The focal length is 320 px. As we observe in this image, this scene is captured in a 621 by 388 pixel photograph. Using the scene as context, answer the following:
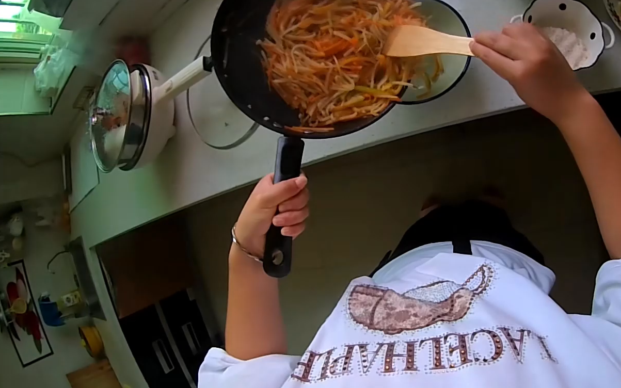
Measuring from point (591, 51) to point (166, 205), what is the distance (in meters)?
1.046

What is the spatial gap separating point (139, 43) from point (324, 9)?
901 mm

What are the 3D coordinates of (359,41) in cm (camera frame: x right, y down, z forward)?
(5.8, -21.4, 41.1)

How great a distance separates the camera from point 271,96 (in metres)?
0.414

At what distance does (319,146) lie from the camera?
59.1 cm

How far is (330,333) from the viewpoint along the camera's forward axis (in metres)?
0.307

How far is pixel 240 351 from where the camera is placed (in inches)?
14.88

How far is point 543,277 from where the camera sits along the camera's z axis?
382mm

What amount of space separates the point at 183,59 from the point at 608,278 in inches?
43.09

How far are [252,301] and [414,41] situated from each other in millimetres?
379

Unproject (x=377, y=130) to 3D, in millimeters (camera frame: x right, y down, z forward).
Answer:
(110, -107, 523)

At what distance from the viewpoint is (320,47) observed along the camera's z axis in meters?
0.406

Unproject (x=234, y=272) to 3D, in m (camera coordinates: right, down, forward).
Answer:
(-0.097, 0.093, 0.379)

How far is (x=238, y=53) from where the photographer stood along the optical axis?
1.294 feet

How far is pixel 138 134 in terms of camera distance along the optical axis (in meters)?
0.698

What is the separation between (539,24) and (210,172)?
75.4 cm

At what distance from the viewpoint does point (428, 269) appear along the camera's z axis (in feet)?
1.235
